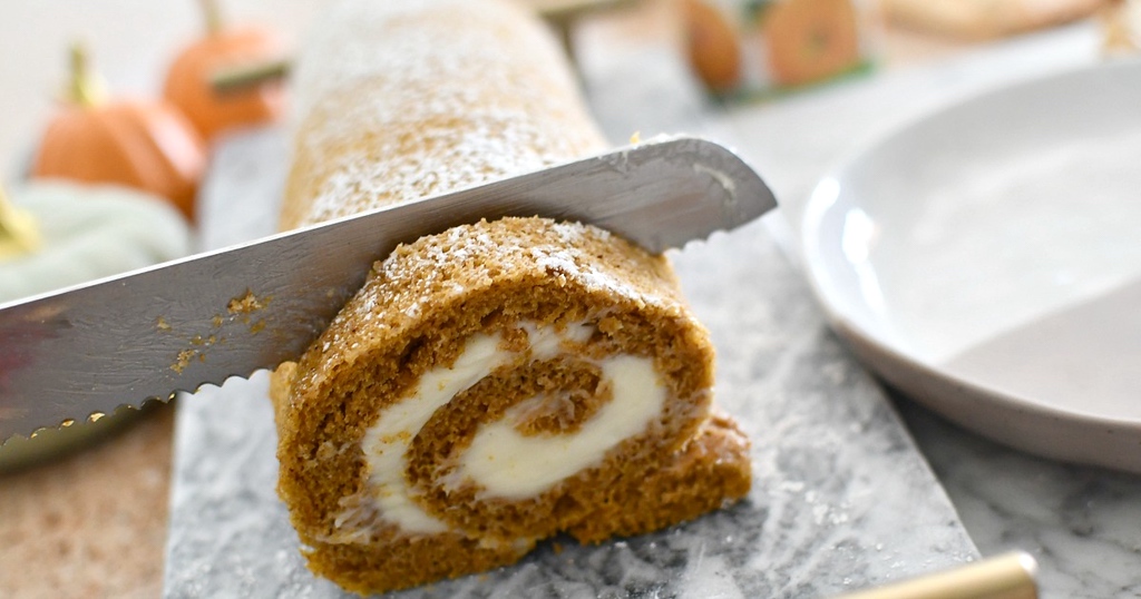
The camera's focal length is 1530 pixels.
The small orange pumpkin located at <122, 141> is at a depth of 664 mm.
